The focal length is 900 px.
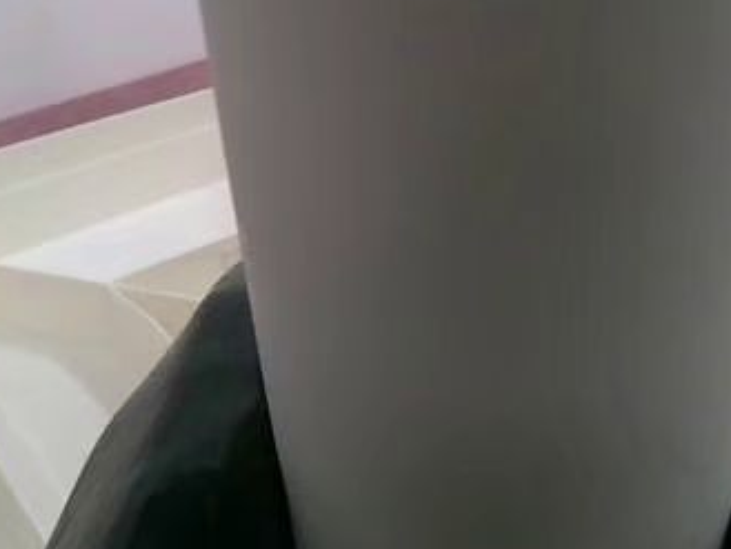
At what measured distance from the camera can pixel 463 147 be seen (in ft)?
0.19

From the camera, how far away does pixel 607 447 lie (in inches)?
2.24

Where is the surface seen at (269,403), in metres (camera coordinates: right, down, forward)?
(-0.007, 0.009, 0.064)

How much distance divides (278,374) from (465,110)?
0.071ft

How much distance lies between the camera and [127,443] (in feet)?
0.21

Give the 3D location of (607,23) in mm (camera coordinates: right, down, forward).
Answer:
(15, -16, 53)

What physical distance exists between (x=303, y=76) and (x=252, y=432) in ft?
0.08

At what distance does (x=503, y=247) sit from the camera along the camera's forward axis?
61 millimetres

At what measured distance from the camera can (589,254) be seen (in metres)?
0.06

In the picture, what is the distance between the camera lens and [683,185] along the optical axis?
6.0 cm

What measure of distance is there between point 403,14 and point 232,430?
0.03 meters

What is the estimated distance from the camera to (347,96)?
0.06 metres

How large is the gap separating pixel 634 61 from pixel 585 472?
2.6cm

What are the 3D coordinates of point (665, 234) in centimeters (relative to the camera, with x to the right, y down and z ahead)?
(2.1, -0.3, 6.1)

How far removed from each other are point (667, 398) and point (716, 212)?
1.4 centimetres

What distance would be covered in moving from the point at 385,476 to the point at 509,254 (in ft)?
0.06

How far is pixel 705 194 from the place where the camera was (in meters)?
0.06

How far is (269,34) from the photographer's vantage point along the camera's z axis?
0.06 metres
